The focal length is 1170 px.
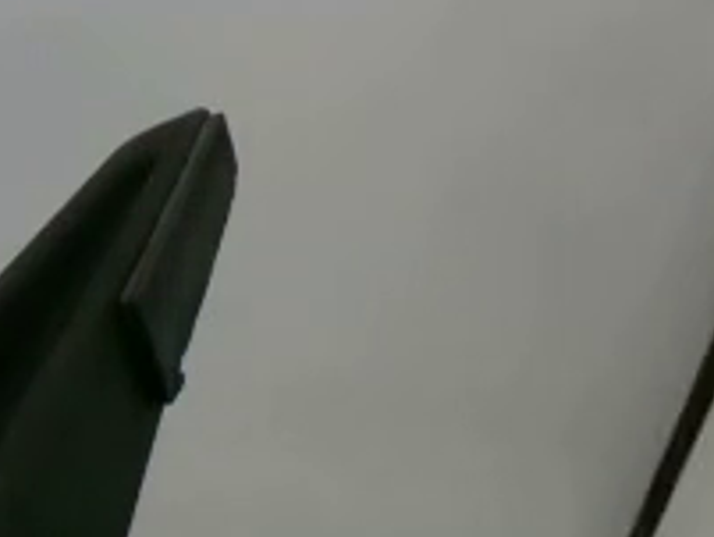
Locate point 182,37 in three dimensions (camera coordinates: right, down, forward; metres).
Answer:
(-0.067, -0.092, 0.483)

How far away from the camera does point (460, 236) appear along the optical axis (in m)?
0.529

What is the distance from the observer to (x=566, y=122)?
19.08 inches

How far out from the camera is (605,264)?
0.529 m

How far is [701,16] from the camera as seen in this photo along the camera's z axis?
0.445m

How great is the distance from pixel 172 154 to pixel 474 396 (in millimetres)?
478

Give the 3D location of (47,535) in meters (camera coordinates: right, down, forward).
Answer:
(-0.022, 0.020, 0.094)

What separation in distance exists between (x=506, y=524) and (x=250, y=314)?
19.3 centimetres

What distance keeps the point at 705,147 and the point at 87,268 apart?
0.414 meters

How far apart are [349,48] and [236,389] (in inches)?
8.01

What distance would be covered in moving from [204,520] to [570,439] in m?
0.207

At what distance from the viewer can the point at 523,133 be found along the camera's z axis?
49.1 centimetres

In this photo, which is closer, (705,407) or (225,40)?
(225,40)

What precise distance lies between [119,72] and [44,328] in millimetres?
407

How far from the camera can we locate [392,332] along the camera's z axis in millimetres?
570

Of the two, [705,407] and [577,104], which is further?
[705,407]

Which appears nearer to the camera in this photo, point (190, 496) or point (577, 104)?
point (577, 104)

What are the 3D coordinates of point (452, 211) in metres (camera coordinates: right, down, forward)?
(0.044, -0.025, 0.521)

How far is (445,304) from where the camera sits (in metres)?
0.555

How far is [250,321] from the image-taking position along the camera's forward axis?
0.575 metres

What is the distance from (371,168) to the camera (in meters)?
0.511
